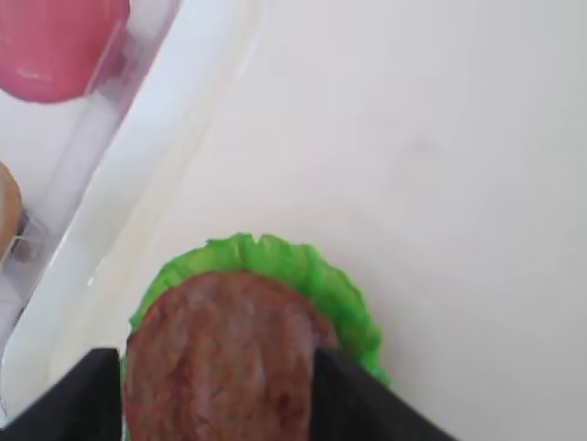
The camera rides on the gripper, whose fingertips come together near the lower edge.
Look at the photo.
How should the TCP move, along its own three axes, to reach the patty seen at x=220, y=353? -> Right: 0.2 centimetres, down: 3.6 centimetres, forward: 9.1 centimetres
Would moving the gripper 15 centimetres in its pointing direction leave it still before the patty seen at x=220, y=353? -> No
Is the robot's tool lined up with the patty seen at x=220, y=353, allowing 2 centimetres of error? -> No
